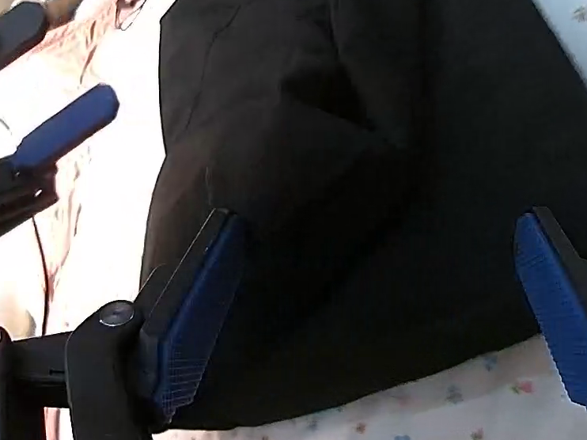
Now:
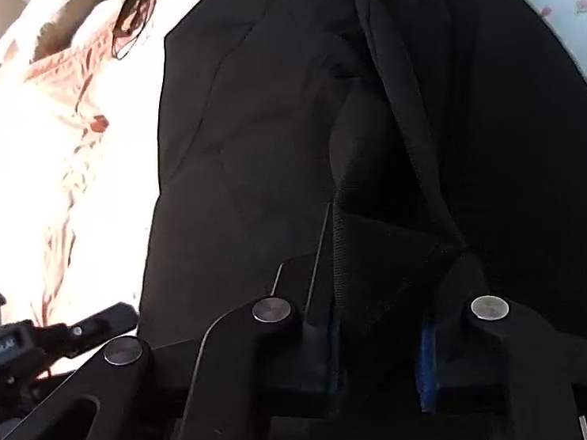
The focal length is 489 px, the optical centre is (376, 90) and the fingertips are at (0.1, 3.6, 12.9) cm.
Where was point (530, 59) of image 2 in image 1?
[503, 21]
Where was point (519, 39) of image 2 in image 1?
[492, 4]
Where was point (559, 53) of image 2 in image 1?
[533, 14]
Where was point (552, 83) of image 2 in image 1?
[523, 42]
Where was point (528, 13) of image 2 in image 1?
out of view
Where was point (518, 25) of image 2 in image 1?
out of view
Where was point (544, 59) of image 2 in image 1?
[517, 21]
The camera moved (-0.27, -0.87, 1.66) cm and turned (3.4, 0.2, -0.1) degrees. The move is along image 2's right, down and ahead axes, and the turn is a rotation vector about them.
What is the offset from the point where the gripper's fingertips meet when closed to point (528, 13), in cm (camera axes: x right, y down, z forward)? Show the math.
Same point in image 1: out of view, so can't triangulate
Depth ~ 19.1 cm
Right of the camera ~ 6.2 cm
Down from the camera ~ -3.1 cm
Offset = (right, down, depth) - fingertips = (6.2, -3.1, 19.1) - (0.1, 3.6, 12.9) = (6.1, -6.7, 6.2) cm
Between the fingers? no
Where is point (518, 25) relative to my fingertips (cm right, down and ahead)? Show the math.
Same point in image 1: out of view, so can't triangulate
Depth ~ 18.9 cm
Right of the camera ~ 5.7 cm
Down from the camera ~ -2.6 cm
Offset = (right, down, depth) - fingertips = (5.7, -2.6, 18.9) - (0.1, 3.6, 12.9) = (5.6, -6.2, 6.0) cm
Between the fingers? no
